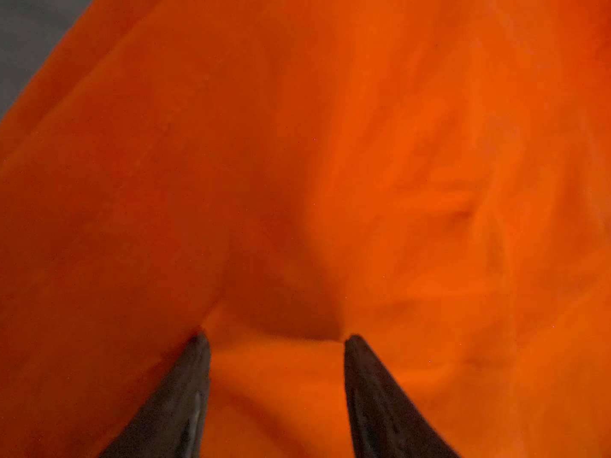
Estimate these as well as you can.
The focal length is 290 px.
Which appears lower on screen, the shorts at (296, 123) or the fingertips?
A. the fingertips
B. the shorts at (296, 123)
A
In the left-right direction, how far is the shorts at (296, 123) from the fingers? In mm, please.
right: 9mm
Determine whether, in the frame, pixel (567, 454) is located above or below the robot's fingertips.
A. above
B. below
B
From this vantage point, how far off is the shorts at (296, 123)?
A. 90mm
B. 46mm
A
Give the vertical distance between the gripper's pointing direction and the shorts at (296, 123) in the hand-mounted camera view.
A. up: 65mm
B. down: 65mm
A
